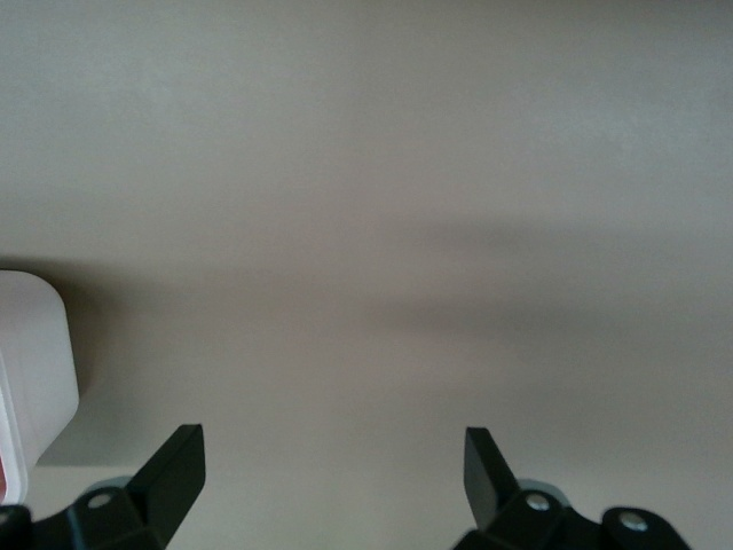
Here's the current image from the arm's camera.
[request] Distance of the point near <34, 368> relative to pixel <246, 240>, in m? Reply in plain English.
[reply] 0.232 m or so.
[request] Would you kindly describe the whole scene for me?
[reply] The view shows a mostly empty, pale grey surface with soft, blurry shadows. Two black gripper fingers with visible screws reach in from the bottom edge. At the left edge, part of a white object with rounded corners and a bit of red is visible.
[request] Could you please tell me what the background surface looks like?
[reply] It is a plain, smooth, light grey surface with soft shadows on it.
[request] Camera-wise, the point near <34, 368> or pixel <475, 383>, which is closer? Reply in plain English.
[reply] The closer one is the point near <34, 368>.
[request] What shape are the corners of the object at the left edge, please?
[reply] Smoothly rounded
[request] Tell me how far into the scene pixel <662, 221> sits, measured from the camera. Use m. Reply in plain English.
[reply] Around 0.494 m.
